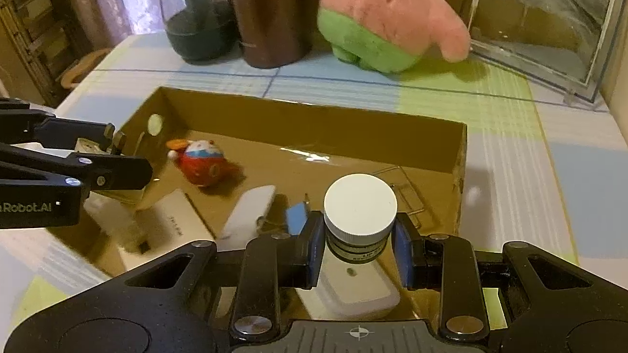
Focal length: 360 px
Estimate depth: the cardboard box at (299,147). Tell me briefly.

0.365 metres.

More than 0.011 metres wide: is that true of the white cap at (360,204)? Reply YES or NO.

YES

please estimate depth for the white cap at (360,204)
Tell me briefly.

About 0.131 metres.

